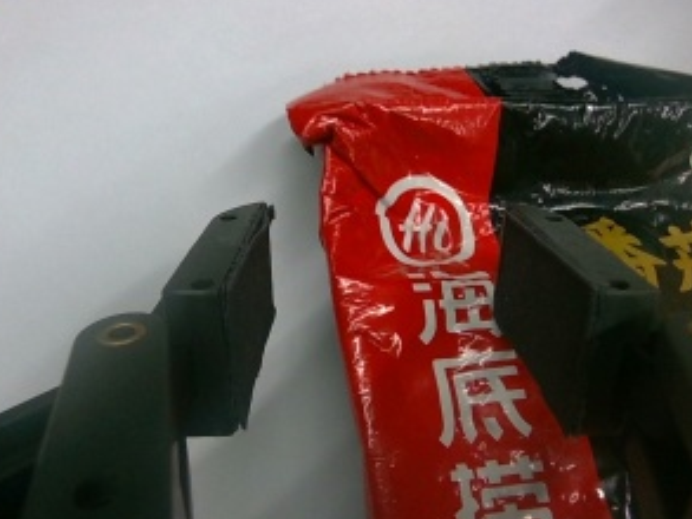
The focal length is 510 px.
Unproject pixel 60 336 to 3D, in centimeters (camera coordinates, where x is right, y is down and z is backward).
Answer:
(-7.1, 1.9, -12.8)

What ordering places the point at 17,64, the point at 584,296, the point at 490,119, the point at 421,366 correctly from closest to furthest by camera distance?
the point at 584,296 → the point at 421,366 → the point at 490,119 → the point at 17,64

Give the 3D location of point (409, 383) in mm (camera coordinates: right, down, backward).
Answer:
(12, 24, -99)

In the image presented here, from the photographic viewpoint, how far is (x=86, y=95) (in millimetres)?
157

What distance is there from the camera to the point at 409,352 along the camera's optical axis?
0.101 metres

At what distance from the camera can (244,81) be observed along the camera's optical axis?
0.163m

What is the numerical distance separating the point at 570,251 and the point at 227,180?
10.0 cm

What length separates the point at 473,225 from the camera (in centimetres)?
12.3

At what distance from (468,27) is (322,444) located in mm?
148

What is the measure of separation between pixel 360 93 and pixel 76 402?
0.095 meters

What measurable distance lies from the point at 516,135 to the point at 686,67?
0.334 feet

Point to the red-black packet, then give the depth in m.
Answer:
(466, 338), 0.104 m

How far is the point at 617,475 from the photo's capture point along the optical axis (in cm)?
8.6

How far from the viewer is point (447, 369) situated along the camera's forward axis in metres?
0.100

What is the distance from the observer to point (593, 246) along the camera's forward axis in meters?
0.083

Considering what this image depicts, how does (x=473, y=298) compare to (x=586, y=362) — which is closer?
(x=586, y=362)

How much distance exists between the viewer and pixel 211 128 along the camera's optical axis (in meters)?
0.156

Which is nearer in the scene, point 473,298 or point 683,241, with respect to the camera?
point 473,298
